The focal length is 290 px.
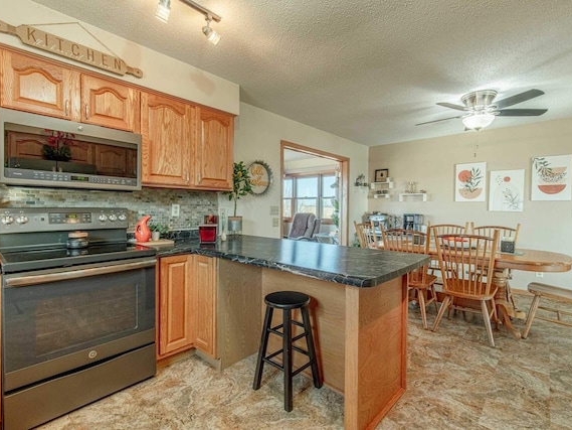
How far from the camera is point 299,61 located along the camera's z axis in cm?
244

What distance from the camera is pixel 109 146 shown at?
81.5 inches

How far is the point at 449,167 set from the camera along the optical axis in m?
4.65

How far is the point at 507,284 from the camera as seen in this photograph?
293 cm

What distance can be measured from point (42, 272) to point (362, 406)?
178cm

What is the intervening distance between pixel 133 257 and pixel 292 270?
1.06 m

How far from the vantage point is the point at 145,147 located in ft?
7.37

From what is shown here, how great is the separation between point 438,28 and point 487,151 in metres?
3.09

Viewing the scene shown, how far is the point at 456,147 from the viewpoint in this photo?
4572 mm

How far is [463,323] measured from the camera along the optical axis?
299 centimetres

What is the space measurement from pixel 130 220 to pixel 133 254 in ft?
2.29

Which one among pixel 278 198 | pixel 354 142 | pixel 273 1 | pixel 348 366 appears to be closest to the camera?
pixel 348 366

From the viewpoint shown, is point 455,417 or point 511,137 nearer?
point 455,417

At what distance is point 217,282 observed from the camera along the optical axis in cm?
209

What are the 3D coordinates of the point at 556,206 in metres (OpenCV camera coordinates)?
(3.59, -0.11, 3.79)

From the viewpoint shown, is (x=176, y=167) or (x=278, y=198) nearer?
(x=176, y=167)

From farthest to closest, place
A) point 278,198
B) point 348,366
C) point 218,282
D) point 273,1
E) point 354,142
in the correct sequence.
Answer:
point 354,142
point 278,198
point 218,282
point 273,1
point 348,366

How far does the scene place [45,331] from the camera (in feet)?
5.28

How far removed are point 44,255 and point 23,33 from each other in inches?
50.8

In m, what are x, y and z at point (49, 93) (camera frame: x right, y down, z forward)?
(-1.46, -0.75, 1.86)

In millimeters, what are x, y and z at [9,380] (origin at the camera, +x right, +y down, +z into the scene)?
(-1388, 829, 1513)

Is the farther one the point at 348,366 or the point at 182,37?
the point at 182,37

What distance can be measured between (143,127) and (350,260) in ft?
5.90
